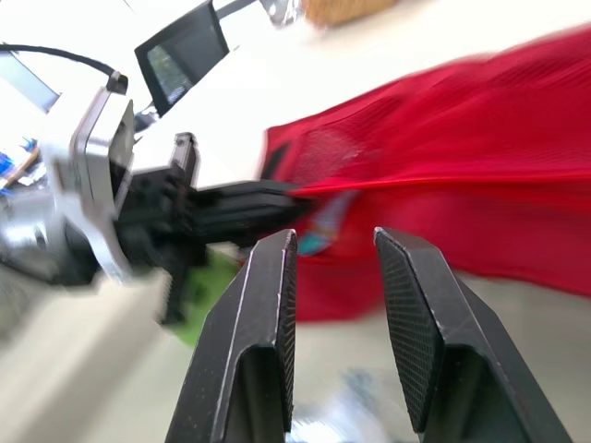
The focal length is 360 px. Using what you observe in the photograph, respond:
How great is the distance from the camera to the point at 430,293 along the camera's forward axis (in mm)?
66

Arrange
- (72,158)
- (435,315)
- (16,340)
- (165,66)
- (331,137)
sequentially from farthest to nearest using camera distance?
(165,66)
(16,340)
(331,137)
(72,158)
(435,315)

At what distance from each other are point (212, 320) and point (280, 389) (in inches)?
0.66

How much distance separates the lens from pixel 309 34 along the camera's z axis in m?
0.50

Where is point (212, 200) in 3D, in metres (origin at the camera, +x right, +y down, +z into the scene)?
(-0.050, -0.013, 0.211)

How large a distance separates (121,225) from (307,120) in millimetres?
157

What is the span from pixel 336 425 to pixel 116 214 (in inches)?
5.80

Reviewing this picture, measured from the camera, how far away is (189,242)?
0.21 m

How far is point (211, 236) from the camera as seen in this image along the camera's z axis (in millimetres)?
211

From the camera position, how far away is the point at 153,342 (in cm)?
24.1

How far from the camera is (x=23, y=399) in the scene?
28.1 cm

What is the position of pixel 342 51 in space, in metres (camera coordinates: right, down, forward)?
(0.049, -0.194, 0.402)

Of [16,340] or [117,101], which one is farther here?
[16,340]

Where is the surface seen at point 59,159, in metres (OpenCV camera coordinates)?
(-0.106, -0.029, 0.157)

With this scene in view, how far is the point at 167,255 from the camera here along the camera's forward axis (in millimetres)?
207

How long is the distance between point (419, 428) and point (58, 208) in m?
0.18

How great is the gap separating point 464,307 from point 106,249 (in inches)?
7.39

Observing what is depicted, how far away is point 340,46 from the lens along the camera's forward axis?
0.41 metres

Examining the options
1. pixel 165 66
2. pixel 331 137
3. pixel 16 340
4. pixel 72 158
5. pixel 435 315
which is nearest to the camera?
pixel 435 315

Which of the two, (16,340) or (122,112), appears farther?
(16,340)

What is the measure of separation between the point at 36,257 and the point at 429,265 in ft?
0.70

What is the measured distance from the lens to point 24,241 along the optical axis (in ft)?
0.63

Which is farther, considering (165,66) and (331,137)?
(165,66)
